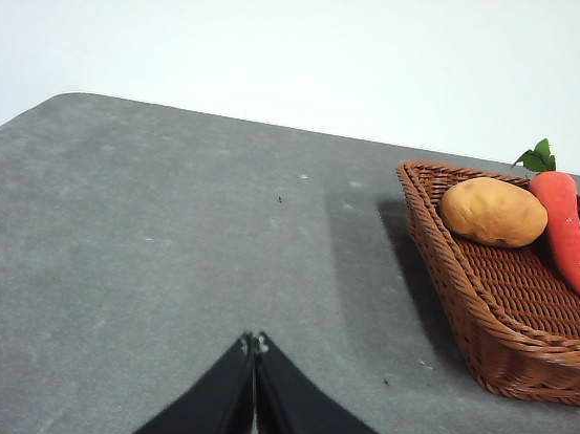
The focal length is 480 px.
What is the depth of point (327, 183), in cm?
57.9
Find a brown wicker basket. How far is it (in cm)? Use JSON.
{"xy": [492, 299], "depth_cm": 27.4}
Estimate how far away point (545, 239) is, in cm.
45.2
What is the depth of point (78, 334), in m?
0.30
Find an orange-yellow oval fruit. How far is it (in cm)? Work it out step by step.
Position in the image: (492, 212)
Opposite edges: (484, 243), (502, 182)
Span in pixels = √((502 − 484)² + (243 − 182)²) = 64 px
True span ≈ 6.1 cm
Depth = focal length × true span ÷ span in pixels = 480 × 6.1 ÷ 64 = 45.8 cm
